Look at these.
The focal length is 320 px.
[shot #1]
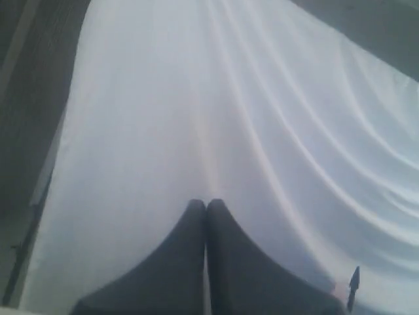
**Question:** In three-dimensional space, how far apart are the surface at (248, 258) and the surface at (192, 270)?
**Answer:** 0.014 metres

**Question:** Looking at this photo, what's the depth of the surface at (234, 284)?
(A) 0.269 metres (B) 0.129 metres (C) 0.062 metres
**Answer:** (C) 0.062 metres

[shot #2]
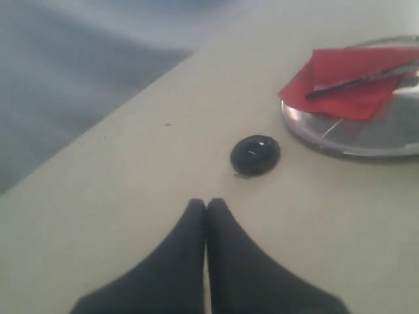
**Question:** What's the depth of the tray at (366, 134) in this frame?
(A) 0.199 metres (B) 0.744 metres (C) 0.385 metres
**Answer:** (C) 0.385 metres

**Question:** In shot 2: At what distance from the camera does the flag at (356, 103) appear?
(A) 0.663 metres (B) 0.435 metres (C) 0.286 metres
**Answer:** (B) 0.435 metres

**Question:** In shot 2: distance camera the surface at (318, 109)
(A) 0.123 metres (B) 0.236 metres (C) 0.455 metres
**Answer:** (C) 0.455 metres

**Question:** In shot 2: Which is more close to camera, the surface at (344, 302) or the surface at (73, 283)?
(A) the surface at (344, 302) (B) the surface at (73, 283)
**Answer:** (A) the surface at (344, 302)

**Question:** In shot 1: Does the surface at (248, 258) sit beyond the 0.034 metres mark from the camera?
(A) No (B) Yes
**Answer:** (B) Yes

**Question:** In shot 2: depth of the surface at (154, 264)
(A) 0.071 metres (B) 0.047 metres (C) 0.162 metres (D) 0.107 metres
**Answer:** (A) 0.071 metres

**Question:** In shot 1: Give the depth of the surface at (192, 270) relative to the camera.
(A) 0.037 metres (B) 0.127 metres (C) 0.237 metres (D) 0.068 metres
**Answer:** (D) 0.068 metres

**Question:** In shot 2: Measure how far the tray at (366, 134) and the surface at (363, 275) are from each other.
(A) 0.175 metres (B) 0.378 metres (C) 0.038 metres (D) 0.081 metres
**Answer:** (A) 0.175 metres

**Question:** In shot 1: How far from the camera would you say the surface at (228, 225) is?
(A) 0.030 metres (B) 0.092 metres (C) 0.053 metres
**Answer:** (B) 0.092 metres

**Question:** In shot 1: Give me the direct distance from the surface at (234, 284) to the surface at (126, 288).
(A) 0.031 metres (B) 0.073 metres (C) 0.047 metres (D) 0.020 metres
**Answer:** (D) 0.020 metres

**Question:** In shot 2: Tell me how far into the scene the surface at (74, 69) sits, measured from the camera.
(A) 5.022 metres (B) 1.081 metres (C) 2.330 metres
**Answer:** (B) 1.081 metres

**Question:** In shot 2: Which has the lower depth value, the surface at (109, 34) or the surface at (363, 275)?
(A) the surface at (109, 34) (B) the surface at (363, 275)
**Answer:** (B) the surface at (363, 275)

